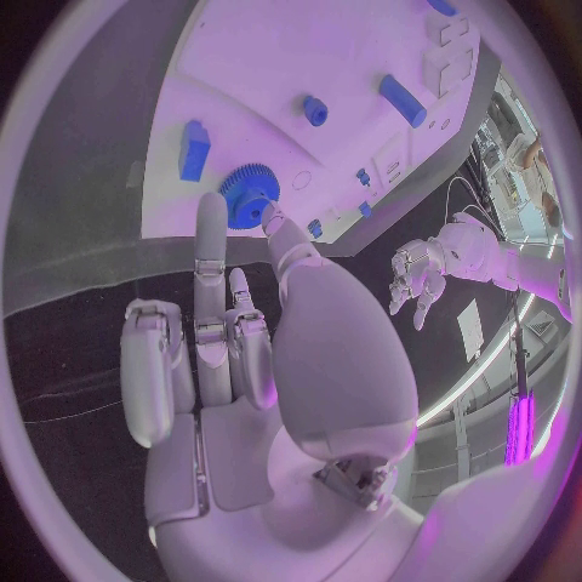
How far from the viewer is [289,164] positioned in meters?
0.140

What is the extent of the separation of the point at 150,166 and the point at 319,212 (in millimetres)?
228

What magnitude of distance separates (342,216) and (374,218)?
0.609 feet

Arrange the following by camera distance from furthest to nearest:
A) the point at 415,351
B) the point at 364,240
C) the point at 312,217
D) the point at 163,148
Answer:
1. the point at 415,351
2. the point at 364,240
3. the point at 312,217
4. the point at 163,148

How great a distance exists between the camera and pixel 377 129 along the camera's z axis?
13.4cm

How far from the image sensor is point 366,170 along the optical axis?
0.199 metres

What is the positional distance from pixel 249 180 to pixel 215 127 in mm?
45

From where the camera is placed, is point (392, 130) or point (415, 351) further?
point (415, 351)

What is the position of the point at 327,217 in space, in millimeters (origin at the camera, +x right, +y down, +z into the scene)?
(77, -105, 278)

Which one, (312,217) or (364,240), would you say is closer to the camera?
(312,217)

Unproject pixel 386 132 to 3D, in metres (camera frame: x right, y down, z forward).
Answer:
(0.123, -0.154, 0.142)

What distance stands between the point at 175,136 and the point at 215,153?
0.031m

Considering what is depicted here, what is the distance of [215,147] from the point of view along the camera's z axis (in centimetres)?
9.3

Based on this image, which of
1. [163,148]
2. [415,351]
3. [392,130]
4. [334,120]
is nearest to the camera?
[163,148]

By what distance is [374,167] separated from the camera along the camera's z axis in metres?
0.200

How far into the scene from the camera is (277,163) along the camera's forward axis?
0.133 meters

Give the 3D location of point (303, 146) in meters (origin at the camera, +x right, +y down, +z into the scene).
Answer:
(0.016, -0.097, 0.117)

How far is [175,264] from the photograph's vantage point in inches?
6.94

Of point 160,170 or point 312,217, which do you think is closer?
point 160,170

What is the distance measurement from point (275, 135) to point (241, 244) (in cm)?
13.1

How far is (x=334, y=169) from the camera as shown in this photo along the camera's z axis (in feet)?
0.528

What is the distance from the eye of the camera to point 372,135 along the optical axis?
13.7 cm

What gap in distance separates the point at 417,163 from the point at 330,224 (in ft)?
0.707
